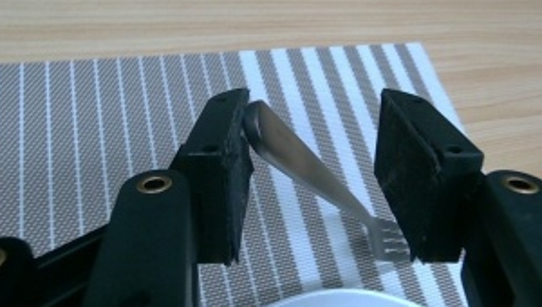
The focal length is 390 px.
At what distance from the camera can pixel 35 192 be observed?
0.202m

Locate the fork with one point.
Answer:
(318, 183)

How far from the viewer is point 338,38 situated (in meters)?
0.290

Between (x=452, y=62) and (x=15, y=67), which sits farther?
(x=452, y=62)

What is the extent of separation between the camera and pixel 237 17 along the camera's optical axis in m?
0.278

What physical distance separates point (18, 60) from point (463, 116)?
0.967ft

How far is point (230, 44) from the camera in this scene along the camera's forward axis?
0.266 metres

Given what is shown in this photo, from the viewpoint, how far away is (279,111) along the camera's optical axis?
0.825 feet

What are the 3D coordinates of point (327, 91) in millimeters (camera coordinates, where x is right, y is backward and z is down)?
(39, -266, -43)

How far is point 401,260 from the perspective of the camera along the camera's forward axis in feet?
0.738

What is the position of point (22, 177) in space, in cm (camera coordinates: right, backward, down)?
(-12.5, -20.4, 1.2)

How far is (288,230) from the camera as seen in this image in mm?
220

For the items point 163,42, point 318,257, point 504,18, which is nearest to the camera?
point 318,257

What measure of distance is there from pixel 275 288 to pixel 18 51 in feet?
0.653

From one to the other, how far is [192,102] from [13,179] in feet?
0.329

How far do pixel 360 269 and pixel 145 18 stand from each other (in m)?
0.208

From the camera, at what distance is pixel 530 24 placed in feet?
1.163

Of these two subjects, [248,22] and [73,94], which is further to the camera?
[248,22]
